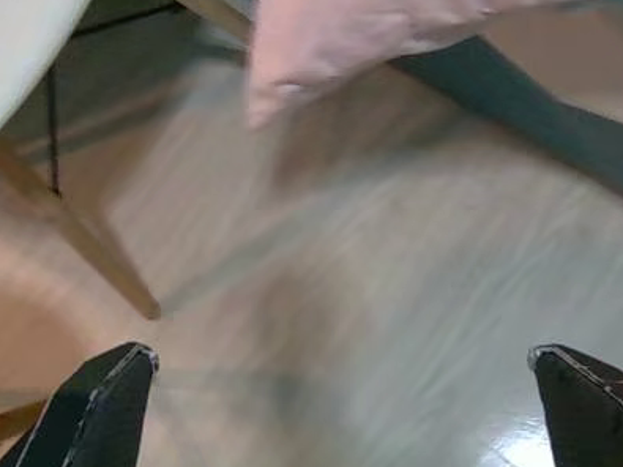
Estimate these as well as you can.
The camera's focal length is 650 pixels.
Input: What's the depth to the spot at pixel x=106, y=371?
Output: 9.2 cm
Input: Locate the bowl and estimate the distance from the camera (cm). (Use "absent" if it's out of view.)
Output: absent
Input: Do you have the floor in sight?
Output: Yes
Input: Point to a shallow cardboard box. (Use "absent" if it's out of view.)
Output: absent
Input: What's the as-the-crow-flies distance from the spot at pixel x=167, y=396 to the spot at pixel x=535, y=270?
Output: 43.8 cm
